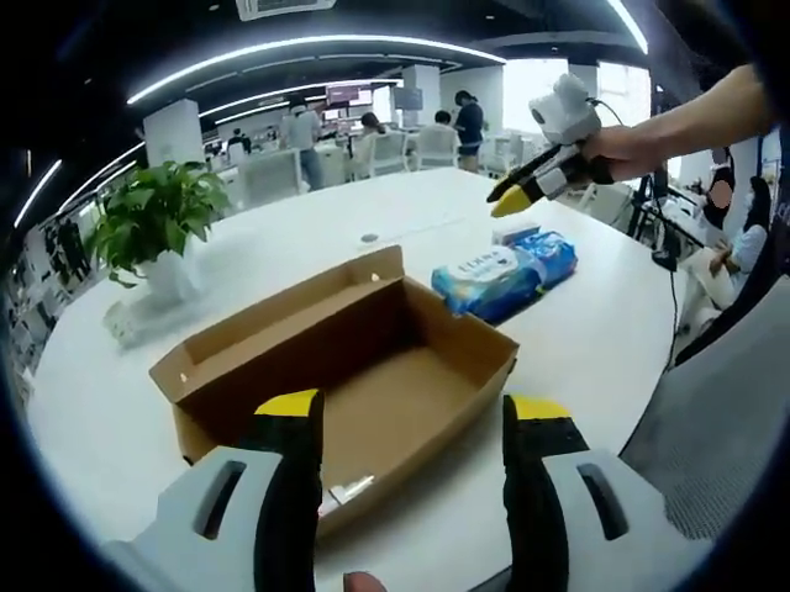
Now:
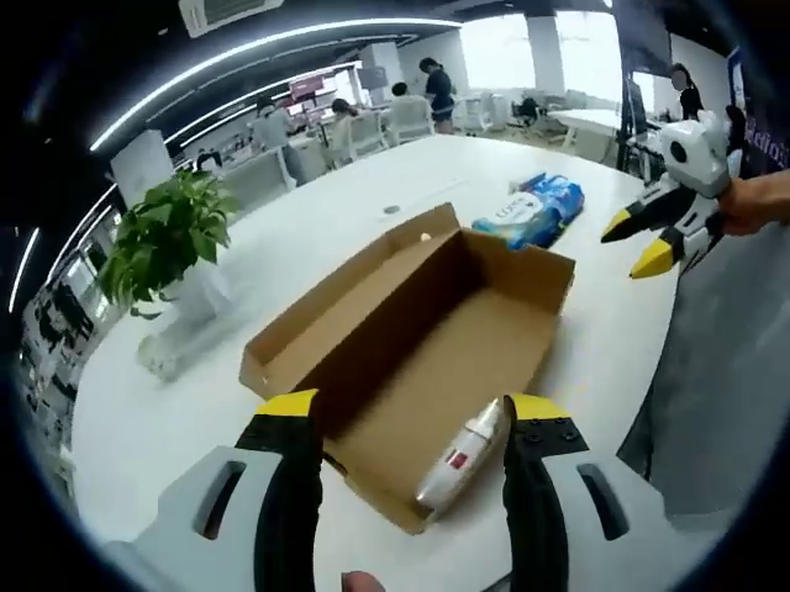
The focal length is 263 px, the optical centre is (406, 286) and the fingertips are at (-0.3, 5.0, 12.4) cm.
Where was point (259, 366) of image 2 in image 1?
[189, 364]
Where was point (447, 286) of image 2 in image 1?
[377, 336]
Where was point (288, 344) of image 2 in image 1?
[222, 349]
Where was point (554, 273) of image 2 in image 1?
[491, 351]
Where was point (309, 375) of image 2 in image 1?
[209, 384]
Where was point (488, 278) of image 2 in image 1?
[426, 336]
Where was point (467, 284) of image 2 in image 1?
[404, 337]
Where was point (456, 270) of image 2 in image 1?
[393, 320]
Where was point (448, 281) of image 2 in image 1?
[380, 331]
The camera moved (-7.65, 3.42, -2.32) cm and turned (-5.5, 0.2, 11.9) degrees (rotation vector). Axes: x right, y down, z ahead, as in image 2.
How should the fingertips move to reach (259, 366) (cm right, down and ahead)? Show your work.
In image 1: (189, 364)
Lens distortion: too large to triangulate
Depth by eye ~ 29.3 cm
Right of the camera ~ -19.1 cm
Down from the camera ~ 10.5 cm
From the fingertips = (right, down, depth) - fingertips = (-19.1, 10.5, 29.3) - (-0.3, 5.0, 12.4) = (-18.8, 5.5, 16.9) cm
Is that point where the fingertips would close? no
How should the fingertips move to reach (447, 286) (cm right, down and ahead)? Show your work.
In image 1: (377, 336)
Lens distortion: small
Without the rotation = (377, 336) rotated by (5.5, -0.2, -11.9) degrees = (385, 315)
Parallax in x = 385 - 447 = -62 px
Pixels from centre = 385 - 406 = -21 px
Depth = (focal length * move right - pixels from centre * move ahead) / parallax = (263 * (-7.65) - (-21) * (-2.32)) / (-62) = (-2011.95 - 48.72) / (-62) = -2060.67 / (-62) = 33.2 cm
Right of the camera = (x - centre x) * depth / focal length = (447 - 406) * 33.2 / 263 = 5.2 cm
Down from the camera = (y - centre y) * depth / focal length = (286 - 286) * 33.2 / 263 = 0.0 cm
From the fingertips = (right, down, depth) - fingertips = (5.2, 0.0, 33.2) - (-0.3, 5.0, 12.4) = (5.5, -5.0, 20.8) cm
Is that point where the fingertips would close? no
